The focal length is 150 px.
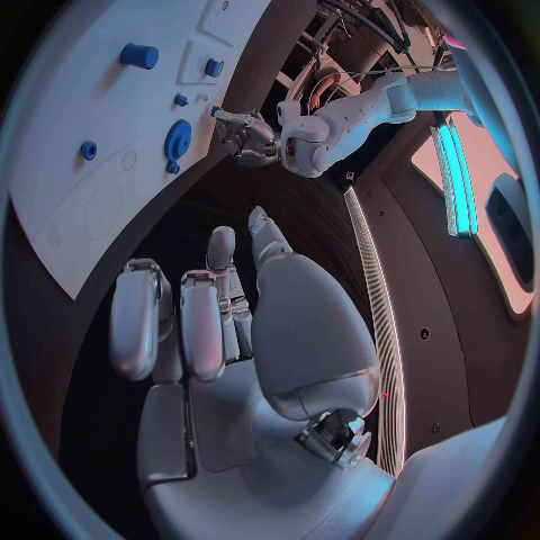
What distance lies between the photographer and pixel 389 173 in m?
1.74

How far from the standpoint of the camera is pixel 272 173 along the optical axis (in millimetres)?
1450

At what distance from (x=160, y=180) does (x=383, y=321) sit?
1776mm

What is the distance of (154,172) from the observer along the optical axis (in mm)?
194

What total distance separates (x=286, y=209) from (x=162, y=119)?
1.24m

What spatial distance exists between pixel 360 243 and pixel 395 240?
53.4 cm

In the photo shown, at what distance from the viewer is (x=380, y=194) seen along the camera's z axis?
1825 millimetres

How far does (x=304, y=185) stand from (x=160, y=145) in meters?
1.86

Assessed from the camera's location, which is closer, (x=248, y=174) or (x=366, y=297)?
(x=248, y=174)

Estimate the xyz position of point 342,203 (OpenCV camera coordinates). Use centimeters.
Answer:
(135.6, -95.1, 239.0)

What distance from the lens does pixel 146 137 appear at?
13.6cm

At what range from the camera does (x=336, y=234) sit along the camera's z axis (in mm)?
1695

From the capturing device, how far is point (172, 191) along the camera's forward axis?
0.30 meters

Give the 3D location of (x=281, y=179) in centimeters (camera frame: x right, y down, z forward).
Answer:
(16.9, -77.3, 150.2)

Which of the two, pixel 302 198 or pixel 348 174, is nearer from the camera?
pixel 302 198

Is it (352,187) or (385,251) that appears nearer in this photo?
(385,251)

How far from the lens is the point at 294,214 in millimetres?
1356

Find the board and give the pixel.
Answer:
(101, 215)
